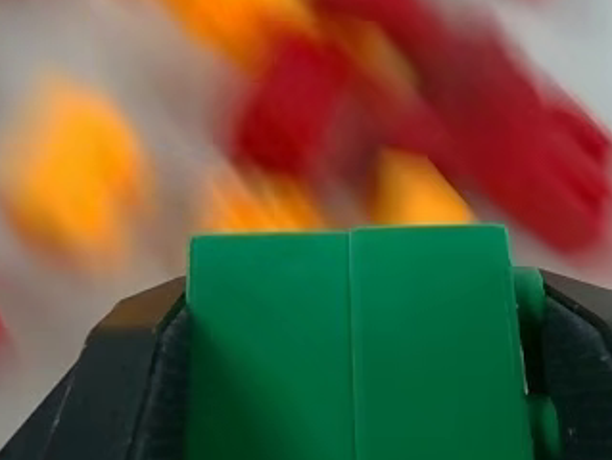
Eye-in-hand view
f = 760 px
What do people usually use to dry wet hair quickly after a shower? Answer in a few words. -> A hair dryer
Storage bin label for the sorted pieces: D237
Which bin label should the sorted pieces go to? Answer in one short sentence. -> The sorted pieces should go to bin D237.
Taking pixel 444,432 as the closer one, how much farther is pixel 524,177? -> About 0.121 metres.
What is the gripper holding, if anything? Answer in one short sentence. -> The gripper is holding green blocks that are pressed together.
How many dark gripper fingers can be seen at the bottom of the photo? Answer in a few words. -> Two fingers
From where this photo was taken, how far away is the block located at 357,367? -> It's roughly 0.085 metres from the lens.
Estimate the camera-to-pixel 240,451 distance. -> Depth: 0.083 metres.
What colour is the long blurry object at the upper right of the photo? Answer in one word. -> Red
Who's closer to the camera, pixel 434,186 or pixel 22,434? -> Pixel 22,434 sits closer.
